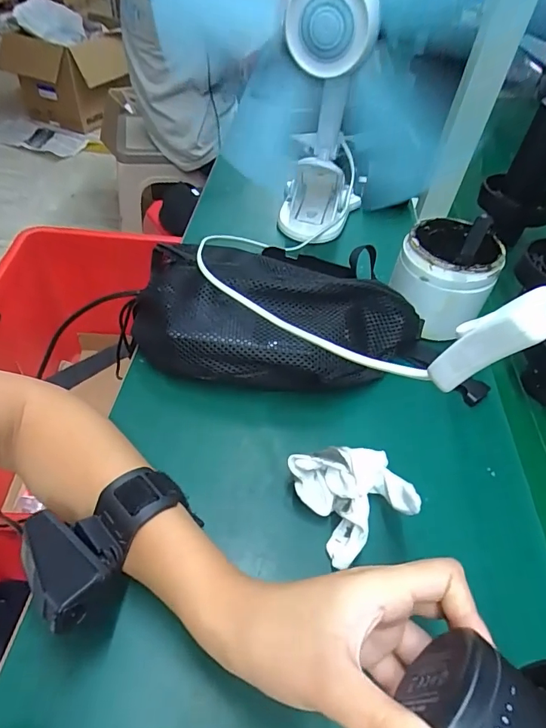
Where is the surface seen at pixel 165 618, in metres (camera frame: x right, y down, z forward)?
(-0.066, 0.156, 0.273)

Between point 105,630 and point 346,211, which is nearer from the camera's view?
point 105,630

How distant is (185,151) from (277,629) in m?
1.216

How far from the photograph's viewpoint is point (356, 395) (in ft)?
1.316

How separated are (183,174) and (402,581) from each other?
4.062 feet

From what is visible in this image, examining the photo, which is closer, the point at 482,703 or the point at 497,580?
the point at 482,703

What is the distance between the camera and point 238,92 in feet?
3.284

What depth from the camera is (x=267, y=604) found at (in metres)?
0.207

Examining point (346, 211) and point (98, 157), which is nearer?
point (346, 211)

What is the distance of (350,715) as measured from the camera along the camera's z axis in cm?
16.3

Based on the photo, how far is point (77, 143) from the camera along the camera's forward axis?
1929mm

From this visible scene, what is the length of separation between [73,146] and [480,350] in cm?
222.8

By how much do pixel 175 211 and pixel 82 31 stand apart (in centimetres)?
125.4

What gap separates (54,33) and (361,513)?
2.244m

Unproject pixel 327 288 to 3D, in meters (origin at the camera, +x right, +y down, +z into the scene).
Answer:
(0.047, -0.064, 0.382)

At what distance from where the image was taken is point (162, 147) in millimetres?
1202

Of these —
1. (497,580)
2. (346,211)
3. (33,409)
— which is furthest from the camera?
(346,211)

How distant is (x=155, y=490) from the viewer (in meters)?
0.259

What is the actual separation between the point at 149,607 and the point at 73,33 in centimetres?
221.7

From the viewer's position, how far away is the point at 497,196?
1.904ft

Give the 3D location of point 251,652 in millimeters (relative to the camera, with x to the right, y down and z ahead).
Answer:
(-9, 124, 192)

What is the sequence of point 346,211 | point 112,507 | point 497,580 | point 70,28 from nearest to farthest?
1. point 112,507
2. point 497,580
3. point 346,211
4. point 70,28

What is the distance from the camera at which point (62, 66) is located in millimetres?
1746
